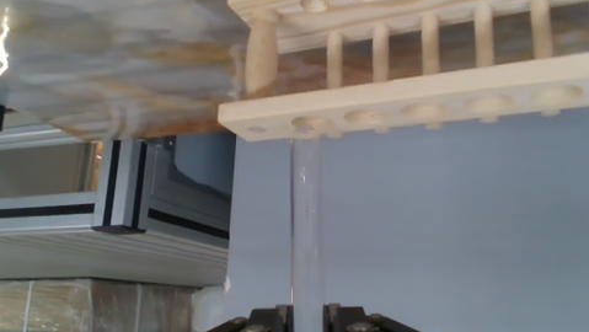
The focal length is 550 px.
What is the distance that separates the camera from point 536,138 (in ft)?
1.993

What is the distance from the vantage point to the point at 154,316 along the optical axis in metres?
1.806

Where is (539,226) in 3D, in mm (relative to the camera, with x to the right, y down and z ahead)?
(262, 65, 585)

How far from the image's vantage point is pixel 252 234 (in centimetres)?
69.2

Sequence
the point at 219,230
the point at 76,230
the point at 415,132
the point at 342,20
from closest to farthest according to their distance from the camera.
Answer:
the point at 342,20 → the point at 415,132 → the point at 76,230 → the point at 219,230

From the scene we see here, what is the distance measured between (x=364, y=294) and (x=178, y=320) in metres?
1.395

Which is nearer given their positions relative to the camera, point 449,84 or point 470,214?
point 449,84

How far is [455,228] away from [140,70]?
37.8 cm

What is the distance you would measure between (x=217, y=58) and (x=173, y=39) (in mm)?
36

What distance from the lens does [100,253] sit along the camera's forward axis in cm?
97.4

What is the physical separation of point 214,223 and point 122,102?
1.256ft

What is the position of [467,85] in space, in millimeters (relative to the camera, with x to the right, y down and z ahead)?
(76, -35, 240)

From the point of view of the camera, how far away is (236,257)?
2.272 ft

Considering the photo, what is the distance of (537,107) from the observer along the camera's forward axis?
253 mm

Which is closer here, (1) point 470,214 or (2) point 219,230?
(1) point 470,214

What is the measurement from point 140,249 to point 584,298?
0.633m

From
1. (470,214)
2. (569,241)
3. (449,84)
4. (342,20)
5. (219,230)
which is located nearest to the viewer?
(449,84)

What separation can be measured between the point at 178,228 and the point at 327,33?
1.625 ft

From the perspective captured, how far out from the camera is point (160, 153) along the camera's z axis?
2.423 feet

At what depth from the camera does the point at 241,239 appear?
0.695 metres

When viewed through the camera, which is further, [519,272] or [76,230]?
[76,230]

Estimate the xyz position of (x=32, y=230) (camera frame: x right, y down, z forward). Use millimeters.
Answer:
(-338, 83, 738)

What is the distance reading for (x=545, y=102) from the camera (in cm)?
24.8
